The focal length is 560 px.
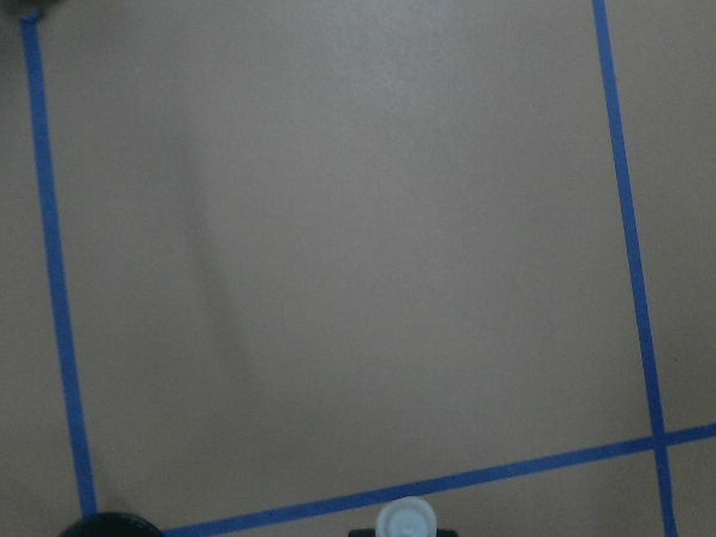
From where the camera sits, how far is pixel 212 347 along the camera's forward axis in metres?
0.350

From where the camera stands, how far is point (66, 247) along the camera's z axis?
33.3 cm

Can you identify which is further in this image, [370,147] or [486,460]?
[486,460]

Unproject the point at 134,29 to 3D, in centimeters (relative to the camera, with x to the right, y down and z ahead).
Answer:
(-13.2, -14.1, 32.5)

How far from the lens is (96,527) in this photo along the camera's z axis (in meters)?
0.346

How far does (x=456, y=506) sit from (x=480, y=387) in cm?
8.4

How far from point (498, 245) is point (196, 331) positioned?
7.94 inches

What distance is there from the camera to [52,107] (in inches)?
12.75

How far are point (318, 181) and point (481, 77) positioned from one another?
124mm

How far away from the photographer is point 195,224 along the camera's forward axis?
1.118ft

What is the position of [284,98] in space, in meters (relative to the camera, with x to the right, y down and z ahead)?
(-0.045, -0.105, 0.339)

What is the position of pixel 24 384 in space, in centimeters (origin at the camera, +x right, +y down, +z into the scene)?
(-20.4, 7.1, 33.9)

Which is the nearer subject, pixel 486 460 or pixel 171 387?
pixel 171 387

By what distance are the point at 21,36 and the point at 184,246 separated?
0.499ft

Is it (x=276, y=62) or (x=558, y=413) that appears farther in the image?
(x=558, y=413)

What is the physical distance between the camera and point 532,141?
1.182ft

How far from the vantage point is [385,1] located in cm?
34.0

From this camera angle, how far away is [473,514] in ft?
1.259

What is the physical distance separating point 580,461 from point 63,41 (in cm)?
42.8

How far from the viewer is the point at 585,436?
38.7cm

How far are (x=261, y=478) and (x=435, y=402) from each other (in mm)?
124
